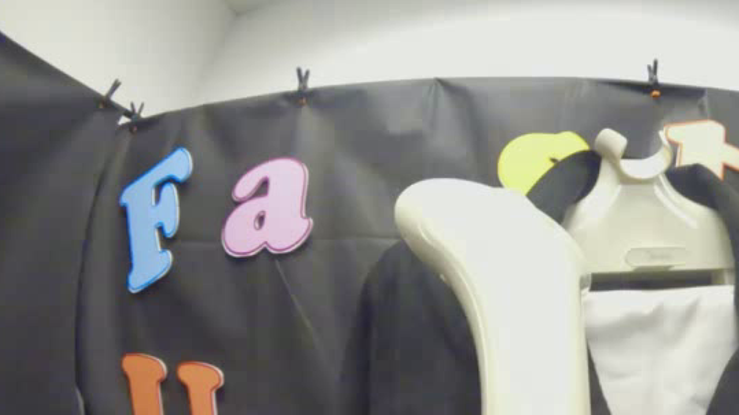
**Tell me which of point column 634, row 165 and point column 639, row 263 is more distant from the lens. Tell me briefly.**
Point column 634, row 165, I'd say.

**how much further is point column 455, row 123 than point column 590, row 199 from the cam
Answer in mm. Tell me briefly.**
By about 559 mm.

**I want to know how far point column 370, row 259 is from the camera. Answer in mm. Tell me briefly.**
I'd estimate 756 mm.

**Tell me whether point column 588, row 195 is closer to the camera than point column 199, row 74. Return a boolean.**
True

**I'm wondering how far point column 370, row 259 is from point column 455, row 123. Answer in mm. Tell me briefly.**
Somewhere around 337 mm.

